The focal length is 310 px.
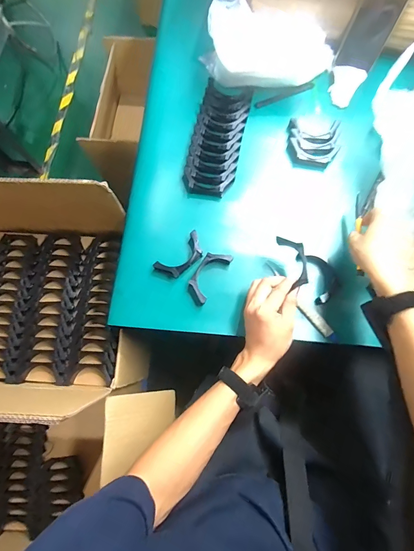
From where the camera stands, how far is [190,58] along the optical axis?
2.105 feet

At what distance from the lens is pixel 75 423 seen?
71.1cm

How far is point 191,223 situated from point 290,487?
1.442 ft

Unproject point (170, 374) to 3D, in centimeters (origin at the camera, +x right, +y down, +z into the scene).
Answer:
(-10.9, 30.0, 94.5)

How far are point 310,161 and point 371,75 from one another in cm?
22.0

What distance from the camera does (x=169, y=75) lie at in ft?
2.09

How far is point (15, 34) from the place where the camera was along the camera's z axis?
1.33 metres

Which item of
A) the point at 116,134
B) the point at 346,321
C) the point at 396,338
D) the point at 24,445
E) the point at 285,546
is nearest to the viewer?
the point at 396,338

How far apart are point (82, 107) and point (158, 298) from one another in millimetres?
1437

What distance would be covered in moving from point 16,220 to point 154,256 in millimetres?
345

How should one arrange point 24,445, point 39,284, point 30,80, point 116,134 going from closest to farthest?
point 39,284, point 24,445, point 116,134, point 30,80

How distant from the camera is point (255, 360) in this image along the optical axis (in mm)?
447

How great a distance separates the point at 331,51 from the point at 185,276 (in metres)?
0.52

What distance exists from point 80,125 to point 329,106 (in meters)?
1.31

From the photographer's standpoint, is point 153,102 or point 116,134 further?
point 116,134

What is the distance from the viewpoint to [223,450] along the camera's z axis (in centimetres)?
50.4

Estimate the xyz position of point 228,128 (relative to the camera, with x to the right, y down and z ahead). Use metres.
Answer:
(0.039, -0.275, 0.577)

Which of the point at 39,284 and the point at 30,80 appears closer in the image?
the point at 39,284

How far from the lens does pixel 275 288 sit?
0.46m

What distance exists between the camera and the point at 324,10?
22.35 inches

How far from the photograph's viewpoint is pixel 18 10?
146.0 centimetres

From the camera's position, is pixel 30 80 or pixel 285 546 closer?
pixel 285 546

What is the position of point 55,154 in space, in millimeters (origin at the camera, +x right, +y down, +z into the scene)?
(-697, -560, 1429)
